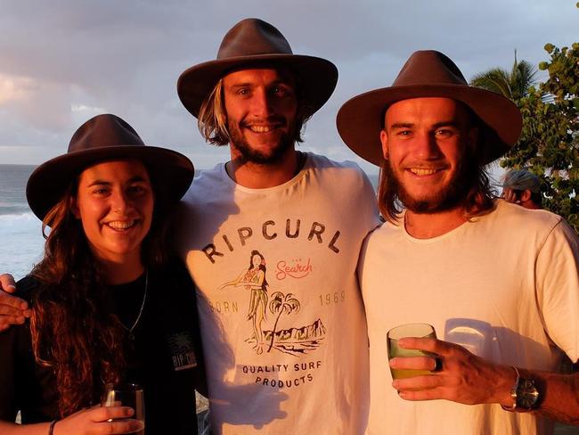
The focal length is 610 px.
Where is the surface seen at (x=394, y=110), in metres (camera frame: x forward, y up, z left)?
(3.14, 0.54, -0.53)

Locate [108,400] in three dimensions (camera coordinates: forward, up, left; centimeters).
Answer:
(244, -73, 72)

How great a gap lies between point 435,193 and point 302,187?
94 centimetres

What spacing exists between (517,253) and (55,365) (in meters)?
2.14

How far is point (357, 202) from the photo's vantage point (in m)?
3.76

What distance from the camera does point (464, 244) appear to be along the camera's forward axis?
2.89 metres

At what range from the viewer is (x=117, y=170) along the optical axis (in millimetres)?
3113

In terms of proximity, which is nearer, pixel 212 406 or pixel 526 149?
pixel 212 406

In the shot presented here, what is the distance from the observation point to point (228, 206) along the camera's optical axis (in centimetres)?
364

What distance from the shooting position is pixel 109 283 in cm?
318

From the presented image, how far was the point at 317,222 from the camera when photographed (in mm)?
3574

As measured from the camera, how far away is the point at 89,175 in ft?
10.2

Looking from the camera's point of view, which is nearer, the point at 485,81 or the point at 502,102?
the point at 502,102

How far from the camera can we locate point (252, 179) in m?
3.68

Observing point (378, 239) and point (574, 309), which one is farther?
point (378, 239)

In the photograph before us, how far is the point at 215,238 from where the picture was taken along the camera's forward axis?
3576 millimetres

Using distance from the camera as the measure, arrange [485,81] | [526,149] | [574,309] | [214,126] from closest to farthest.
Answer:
[574,309] → [214,126] → [526,149] → [485,81]

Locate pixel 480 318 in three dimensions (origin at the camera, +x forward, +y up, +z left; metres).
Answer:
(2.74, -0.45, -0.85)

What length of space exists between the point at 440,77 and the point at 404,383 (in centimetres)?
148

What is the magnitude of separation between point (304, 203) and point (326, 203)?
0.14m

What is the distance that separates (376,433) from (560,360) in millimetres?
939

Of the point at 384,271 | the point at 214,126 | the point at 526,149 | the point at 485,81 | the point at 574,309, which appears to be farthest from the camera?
the point at 485,81

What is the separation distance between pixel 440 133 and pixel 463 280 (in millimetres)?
720
